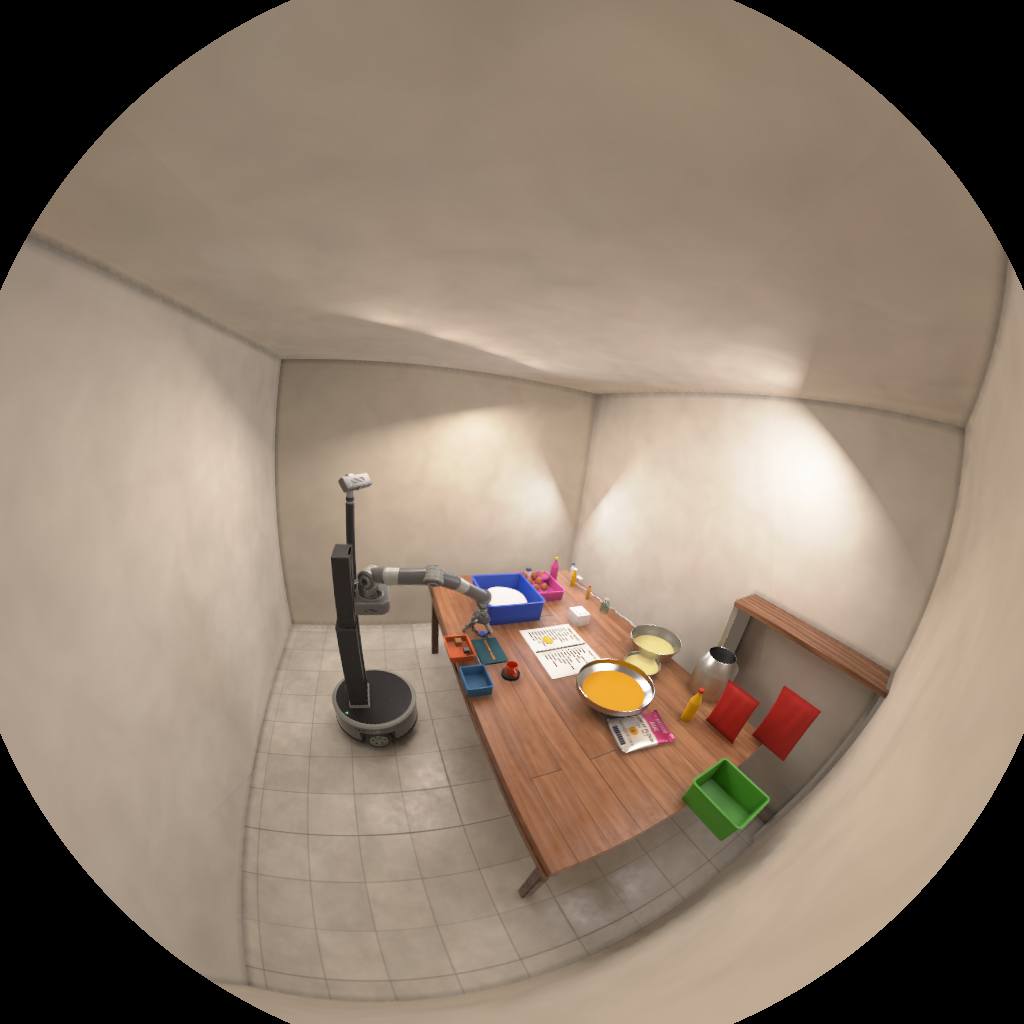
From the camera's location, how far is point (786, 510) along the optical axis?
1499mm

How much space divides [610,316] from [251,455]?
2.394m

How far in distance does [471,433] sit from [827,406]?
2.762 m

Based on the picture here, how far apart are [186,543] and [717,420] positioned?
10.506 feet

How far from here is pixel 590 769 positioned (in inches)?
43.38

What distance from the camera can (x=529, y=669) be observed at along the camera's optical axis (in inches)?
69.32

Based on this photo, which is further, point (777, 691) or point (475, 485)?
point (475, 485)

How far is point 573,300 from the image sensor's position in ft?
3.298

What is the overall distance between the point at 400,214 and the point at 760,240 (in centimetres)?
77.9

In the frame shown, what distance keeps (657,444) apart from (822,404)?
1418mm

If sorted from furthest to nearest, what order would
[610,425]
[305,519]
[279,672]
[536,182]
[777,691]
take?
[610,425] → [305,519] → [279,672] → [777,691] → [536,182]

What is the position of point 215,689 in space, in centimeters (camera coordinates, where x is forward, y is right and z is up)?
(111.7, -158.7, -95.0)

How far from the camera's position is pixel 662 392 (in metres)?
2.453

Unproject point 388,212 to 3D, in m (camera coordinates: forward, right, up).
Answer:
(0.507, -0.278, 0.675)

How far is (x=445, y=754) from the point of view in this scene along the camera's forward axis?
181.4 centimetres

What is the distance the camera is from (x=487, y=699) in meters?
1.493

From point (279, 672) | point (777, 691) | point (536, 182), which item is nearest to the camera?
point (536, 182)

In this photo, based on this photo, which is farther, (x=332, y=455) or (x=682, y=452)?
(x=332, y=455)

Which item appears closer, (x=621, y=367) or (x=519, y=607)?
(x=621, y=367)

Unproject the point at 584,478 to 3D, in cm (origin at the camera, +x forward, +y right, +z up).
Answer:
(354.6, 77.9, 36.0)

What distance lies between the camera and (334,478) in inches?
104.54

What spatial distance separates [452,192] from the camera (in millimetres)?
451

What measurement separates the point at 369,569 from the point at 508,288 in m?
1.509
